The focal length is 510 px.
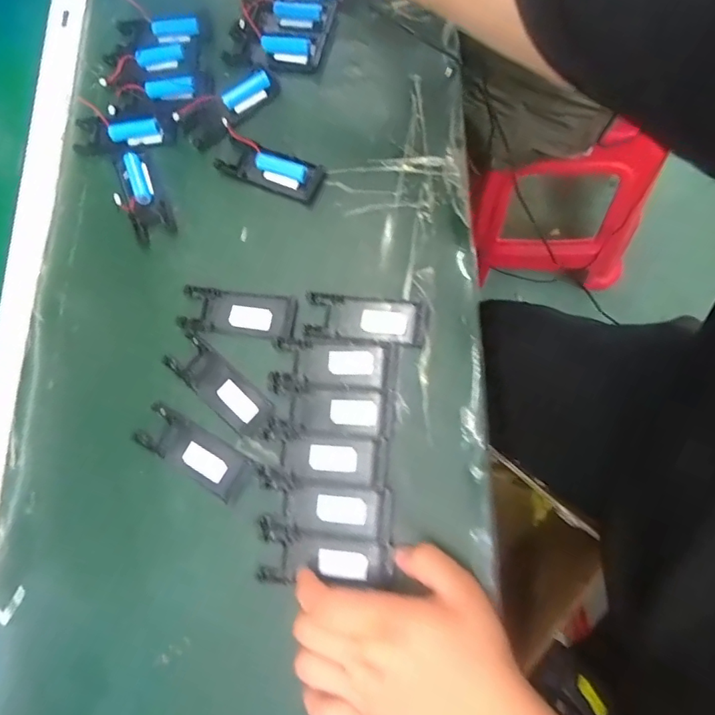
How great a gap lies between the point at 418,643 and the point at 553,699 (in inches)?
4.46

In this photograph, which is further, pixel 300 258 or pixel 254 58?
pixel 254 58

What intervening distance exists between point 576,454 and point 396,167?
0.36m

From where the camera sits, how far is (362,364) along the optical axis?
16.65 inches

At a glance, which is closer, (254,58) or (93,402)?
(93,402)

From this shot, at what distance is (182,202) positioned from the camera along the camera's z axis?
0.49 m

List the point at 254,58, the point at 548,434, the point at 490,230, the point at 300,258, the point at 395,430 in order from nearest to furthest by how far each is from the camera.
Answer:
the point at 395,430 → the point at 300,258 → the point at 254,58 → the point at 548,434 → the point at 490,230

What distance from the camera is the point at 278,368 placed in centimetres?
43.0

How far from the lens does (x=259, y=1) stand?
0.52 metres

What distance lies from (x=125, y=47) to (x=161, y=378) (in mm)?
366

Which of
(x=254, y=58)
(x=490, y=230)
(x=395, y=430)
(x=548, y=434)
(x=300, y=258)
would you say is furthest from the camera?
(x=490, y=230)

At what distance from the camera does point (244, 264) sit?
461 millimetres

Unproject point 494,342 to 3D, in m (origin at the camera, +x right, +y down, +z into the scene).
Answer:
(0.158, -0.017, 0.580)

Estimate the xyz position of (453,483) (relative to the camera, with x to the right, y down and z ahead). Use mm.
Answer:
(74, 97, 387)

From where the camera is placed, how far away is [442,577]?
34.3 cm

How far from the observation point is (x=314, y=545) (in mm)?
393

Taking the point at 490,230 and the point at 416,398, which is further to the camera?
the point at 490,230

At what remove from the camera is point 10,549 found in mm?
417

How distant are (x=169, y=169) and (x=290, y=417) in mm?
281

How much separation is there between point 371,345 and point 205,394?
149 mm

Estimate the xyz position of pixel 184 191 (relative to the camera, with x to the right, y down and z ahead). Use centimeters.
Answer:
(-16.7, -16.0, 49.2)

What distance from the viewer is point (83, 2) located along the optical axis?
0.57 meters

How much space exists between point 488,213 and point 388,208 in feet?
2.01
